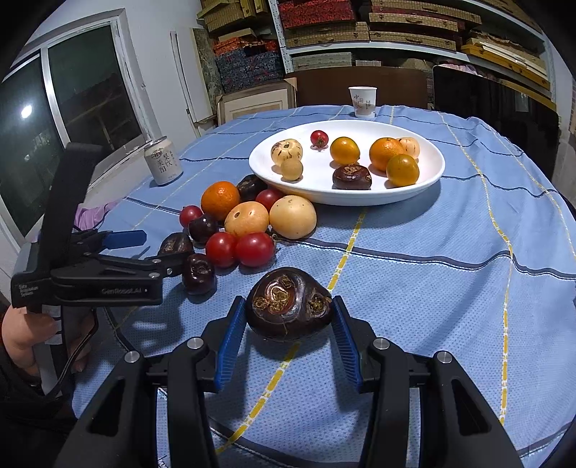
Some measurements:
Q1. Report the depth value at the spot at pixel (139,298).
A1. Estimated at 104 millimeters.

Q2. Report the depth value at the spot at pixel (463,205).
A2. Estimated at 188 millimeters.

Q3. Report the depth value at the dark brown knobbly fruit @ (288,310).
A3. Estimated at 106 millimeters.

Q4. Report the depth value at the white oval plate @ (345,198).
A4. Estimated at 183 millimeters.

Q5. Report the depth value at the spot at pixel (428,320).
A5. Estimated at 119 millimeters.

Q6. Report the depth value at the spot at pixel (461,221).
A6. Estimated at 174 millimeters.

